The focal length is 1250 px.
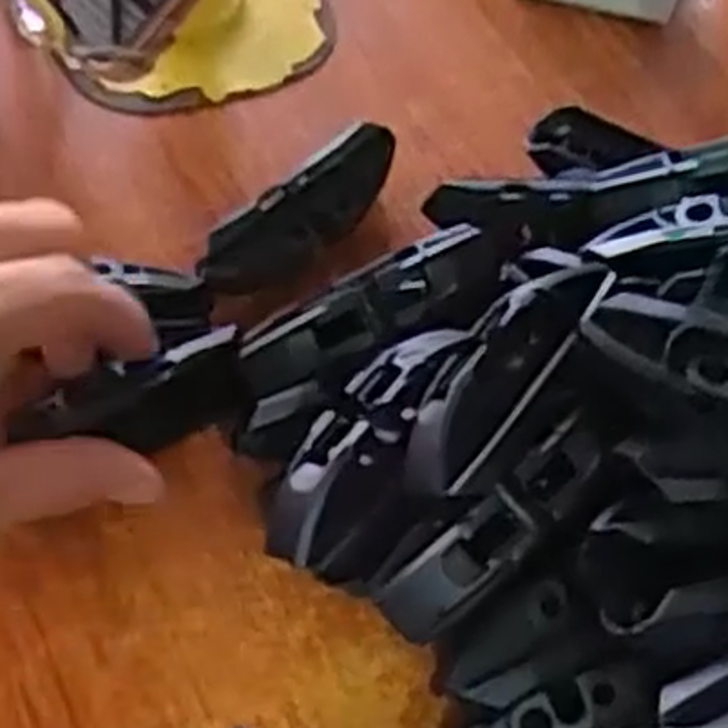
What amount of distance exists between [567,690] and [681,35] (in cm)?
26.0

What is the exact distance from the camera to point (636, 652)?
0.869 ft

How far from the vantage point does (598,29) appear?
0.431 metres

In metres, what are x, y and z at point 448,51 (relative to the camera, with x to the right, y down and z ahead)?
(0.027, -0.100, 0.410)

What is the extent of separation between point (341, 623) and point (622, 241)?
11.6 centimetres

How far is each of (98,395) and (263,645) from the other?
0.073 metres

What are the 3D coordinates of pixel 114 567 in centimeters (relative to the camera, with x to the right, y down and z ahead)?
(-6.1, 4.9, 29.9)

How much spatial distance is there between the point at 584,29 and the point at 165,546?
236mm

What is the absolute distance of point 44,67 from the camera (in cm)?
38.9

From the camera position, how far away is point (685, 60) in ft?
1.436

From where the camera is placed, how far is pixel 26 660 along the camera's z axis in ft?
0.939

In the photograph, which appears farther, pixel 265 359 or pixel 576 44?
pixel 576 44

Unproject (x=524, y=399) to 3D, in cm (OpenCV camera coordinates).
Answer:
(3.6, 0.8, 27.9)

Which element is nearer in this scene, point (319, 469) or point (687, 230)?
point (319, 469)

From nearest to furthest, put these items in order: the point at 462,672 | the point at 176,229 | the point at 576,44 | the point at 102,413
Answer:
the point at 462,672 → the point at 102,413 → the point at 176,229 → the point at 576,44

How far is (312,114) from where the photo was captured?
0.390 meters

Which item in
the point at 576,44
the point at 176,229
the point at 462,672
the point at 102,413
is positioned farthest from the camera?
the point at 576,44

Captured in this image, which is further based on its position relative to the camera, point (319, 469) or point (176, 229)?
point (176, 229)

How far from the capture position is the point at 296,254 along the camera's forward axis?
1.153ft

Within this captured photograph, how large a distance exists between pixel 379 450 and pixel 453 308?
1.93 inches

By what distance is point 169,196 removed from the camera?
368 mm

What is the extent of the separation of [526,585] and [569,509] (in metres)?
0.020

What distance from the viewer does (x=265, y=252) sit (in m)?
0.346
